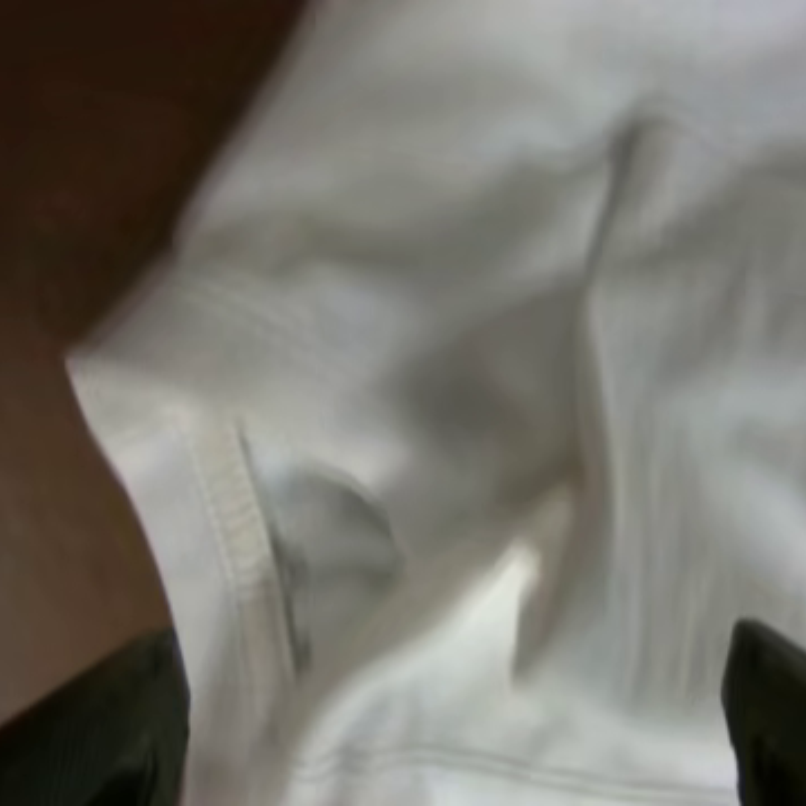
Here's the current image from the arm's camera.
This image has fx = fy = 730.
* **TCP correction for the white cloth seen at <650, 278>:** right by 35 millimeters, up by 35 millimeters
* **the white cloth seen at <650, 278> forward distance from tips along the gripper's pointing direction:** 58 millimeters
